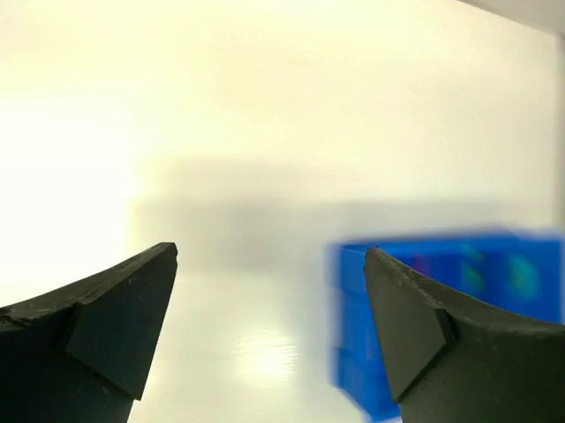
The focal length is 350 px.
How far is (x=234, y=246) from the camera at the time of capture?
0.40 m

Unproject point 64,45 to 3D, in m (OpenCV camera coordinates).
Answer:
(-0.209, -0.162, 0.328)

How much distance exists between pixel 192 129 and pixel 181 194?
0.07 metres

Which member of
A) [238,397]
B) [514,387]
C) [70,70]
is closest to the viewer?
[514,387]

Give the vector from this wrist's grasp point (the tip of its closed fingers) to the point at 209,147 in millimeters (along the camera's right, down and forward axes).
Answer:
(-74, -91, 233)

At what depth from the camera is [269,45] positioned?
0.41 m

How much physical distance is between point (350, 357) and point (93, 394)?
0.34m

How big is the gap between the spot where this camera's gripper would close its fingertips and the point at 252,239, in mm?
257

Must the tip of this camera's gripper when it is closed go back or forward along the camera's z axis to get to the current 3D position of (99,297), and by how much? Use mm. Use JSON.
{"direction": "back", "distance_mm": 61}

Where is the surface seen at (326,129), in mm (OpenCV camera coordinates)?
(55, -108, 436)

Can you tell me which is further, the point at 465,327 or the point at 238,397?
the point at 238,397

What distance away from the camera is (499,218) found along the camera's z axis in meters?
0.56

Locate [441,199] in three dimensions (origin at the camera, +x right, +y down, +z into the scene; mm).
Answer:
(236, -22, 511)

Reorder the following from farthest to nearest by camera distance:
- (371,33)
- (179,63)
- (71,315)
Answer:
(371,33)
(179,63)
(71,315)

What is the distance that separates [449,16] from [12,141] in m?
0.58

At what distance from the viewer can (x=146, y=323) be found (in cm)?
12.0

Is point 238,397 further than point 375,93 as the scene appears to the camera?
No

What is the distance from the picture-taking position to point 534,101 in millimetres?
583

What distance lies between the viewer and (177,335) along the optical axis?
0.38 metres

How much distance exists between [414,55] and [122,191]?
0.42 metres

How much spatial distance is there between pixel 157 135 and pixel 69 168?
0.295 feet

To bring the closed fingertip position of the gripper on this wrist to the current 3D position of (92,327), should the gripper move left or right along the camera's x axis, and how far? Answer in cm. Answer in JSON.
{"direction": "left", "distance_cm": 4.1}

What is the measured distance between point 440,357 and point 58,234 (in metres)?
0.36

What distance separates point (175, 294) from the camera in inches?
14.72

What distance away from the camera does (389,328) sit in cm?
11.4

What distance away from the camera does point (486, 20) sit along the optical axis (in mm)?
536

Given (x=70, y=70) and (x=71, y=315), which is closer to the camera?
(x=71, y=315)
